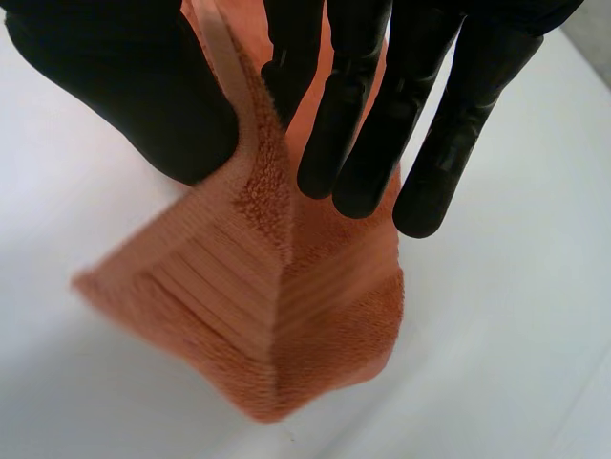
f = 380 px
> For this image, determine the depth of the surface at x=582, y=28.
~53.6 centimeters
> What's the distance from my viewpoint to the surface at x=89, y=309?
~19.0 centimeters
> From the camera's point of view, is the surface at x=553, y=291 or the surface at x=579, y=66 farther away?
The surface at x=579, y=66
